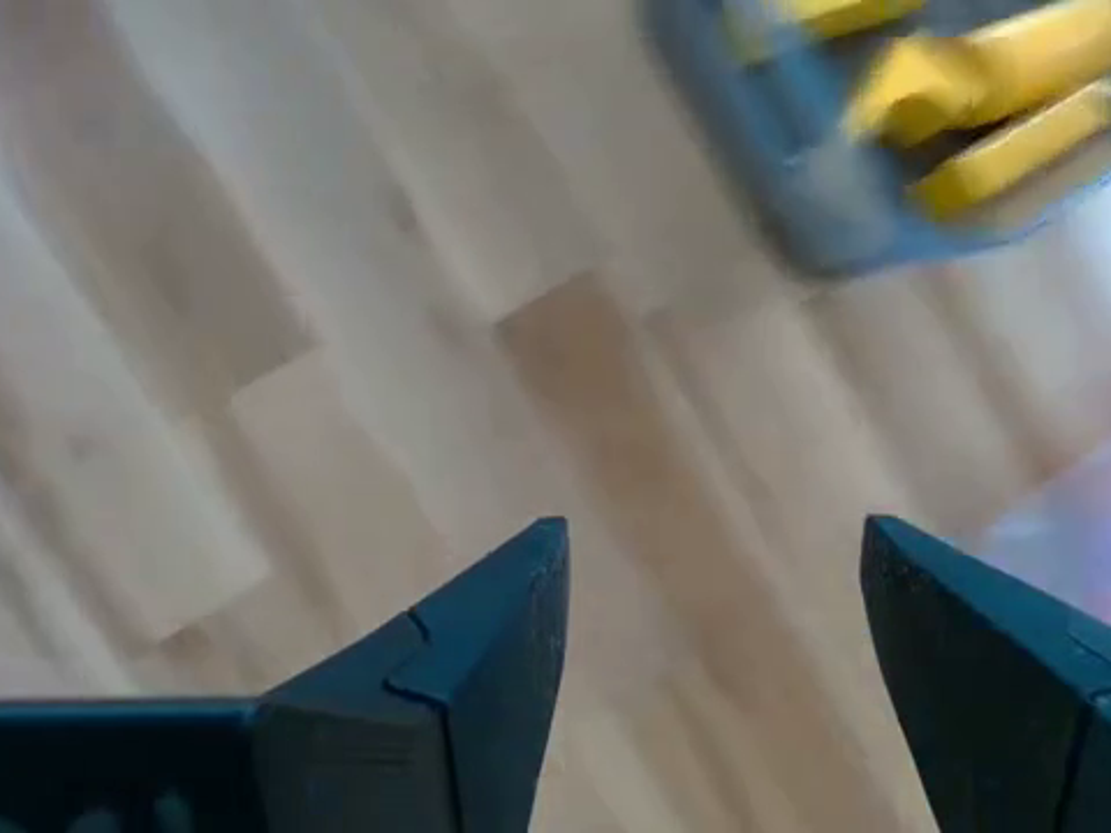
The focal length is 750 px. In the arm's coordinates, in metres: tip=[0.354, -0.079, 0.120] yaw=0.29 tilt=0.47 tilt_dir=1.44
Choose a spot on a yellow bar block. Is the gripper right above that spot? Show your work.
Yellow bar block: pixel (1026, 146)
Going straight down, the gripper lands at: (603, 506)
Error right in the image: about 0.132 m
Error up in the image: about 0.115 m
Image right, in the arm's axes = (cos(yaw), sin(yaw)) = (cos(0.29), sin(0.29)) = (0.958, 0.286)
Image up, in the arm's axes = (-sin(yaw), cos(yaw)) = (-0.286, 0.958)
Move = error right * image right + error up * image up = 0.132 * (0.958, 0.286) + 0.115 * (-0.286, 0.958) = (0.094, 0.148) m
Goal = tip + move = (0.354, -0.079) + (0.094, 0.148) = (0.448, 0.069) m
Distance to move = sqrt(0.094^2 + 0.148^2) = 0.175 m
Lined up (within 0.02 m)? 0.175 >= 0.02, so no
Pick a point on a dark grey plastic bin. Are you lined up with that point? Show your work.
Dark grey plastic bin: pixel (848, 227)
Going straight down, the gripper lands at: (603, 506)
Error right in the image: about 0.058 m
Error up in the image: about 0.076 m
Image right, in the arm's axes = (cos(yaw), sin(yaw)) = (cos(0.29), sin(0.29)) = (0.958, 0.286)
Image up, in the arm's axes = (-sin(yaw), cos(yaw)) = (-0.286, 0.958)
Move = error right * image right + error up * image up = 0.058 * (0.958, 0.286) + 0.076 * (-0.286, 0.958) = (0.034, 0.089) m
Goal = tip + move = (0.354, -0.079) + (0.034, 0.089) = (0.388, 0.010) m
Distance to move = sqrt(0.034^2 + 0.089^2) = 0.095 m
Lined up (within 0.02 m)? 0.095 >= 0.02, so no
